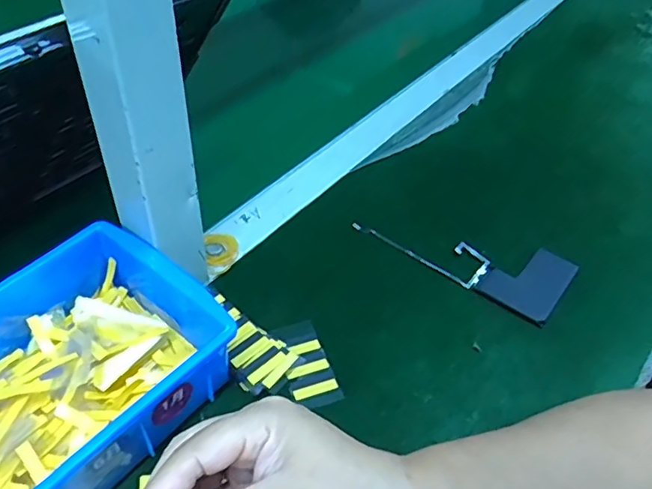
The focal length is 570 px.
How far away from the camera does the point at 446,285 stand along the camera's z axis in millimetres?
456

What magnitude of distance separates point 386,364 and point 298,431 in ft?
0.524

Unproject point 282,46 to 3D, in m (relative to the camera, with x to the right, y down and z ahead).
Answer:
(-0.135, -0.613, 1.758)

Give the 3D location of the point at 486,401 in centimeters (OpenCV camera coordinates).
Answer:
(10.8, 10.5, 38.0)

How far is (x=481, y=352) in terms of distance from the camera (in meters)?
0.413

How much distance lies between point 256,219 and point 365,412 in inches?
7.86

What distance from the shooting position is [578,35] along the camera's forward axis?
0.790 meters

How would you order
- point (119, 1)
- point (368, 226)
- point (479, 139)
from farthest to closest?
point (479, 139)
point (368, 226)
point (119, 1)

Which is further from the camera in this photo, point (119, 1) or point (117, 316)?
point (117, 316)

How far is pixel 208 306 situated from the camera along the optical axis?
1.133ft

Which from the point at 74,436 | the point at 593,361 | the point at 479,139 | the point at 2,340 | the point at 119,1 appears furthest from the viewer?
the point at 479,139

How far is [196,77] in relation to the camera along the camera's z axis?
188.3cm

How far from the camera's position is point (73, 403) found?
1.123 feet

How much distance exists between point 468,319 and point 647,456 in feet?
0.538

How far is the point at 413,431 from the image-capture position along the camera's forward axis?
365 mm

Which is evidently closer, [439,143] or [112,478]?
[112,478]

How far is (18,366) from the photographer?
35.9 centimetres

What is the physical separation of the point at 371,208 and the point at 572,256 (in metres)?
0.178

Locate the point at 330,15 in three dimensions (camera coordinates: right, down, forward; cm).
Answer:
(1.3, -64.7, 160.0)

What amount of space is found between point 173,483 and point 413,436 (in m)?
0.178

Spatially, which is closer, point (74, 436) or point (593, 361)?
point (74, 436)

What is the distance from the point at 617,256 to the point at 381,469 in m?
0.357

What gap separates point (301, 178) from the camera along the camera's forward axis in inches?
20.78
